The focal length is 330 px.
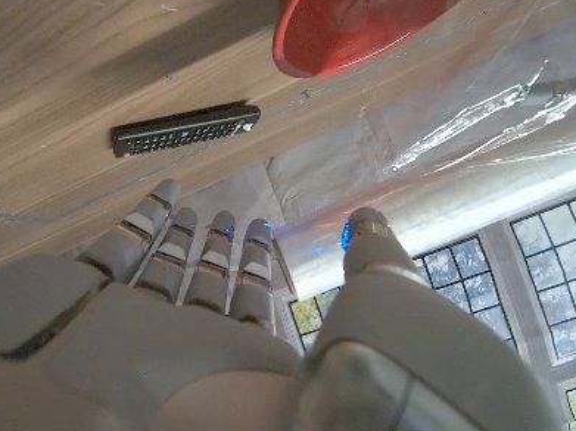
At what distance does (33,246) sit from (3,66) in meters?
0.470

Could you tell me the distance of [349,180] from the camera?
74.5 centimetres

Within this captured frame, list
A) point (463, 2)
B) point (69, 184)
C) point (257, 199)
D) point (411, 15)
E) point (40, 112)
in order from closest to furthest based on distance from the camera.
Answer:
1. point (40, 112)
2. point (411, 15)
3. point (69, 184)
4. point (463, 2)
5. point (257, 199)

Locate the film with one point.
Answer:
[513,90]

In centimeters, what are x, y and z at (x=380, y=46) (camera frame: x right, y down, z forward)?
(6.7, -12.0, 27.8)

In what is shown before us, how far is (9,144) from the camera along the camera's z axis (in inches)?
9.30

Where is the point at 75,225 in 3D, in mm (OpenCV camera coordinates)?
(-377, 16, 520)

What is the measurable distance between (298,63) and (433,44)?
37.4 centimetres

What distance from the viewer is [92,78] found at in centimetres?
22.0

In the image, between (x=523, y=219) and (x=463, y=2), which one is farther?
(x=523, y=219)

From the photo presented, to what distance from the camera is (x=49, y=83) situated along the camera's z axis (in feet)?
0.662

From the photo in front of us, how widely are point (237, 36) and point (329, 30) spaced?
71 millimetres

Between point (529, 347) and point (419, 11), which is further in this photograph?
point (529, 347)

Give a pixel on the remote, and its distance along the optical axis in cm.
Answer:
[186,131], 33.6 cm

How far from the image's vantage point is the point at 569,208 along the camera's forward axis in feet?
2.477

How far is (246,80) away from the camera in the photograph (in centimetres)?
34.4

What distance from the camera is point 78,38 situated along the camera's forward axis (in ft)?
0.601

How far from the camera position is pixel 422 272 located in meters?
0.730

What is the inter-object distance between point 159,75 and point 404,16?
192 mm
